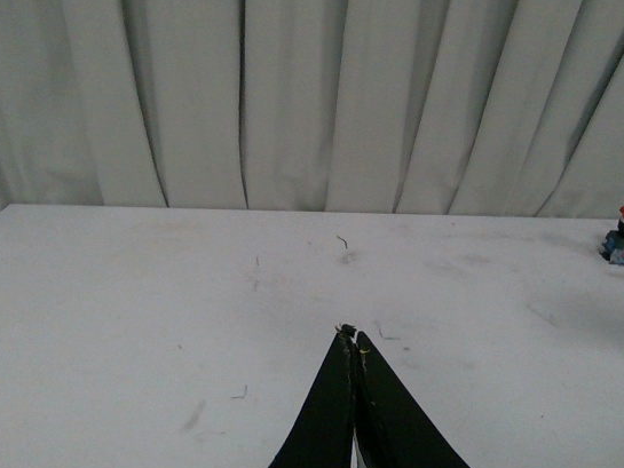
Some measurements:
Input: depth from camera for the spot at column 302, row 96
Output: roughly 587mm
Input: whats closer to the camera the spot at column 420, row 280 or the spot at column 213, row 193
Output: the spot at column 420, row 280
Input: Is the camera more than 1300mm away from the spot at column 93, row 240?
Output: no
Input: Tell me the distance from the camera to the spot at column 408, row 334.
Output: roughly 488mm
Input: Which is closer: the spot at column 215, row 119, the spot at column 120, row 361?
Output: the spot at column 120, row 361
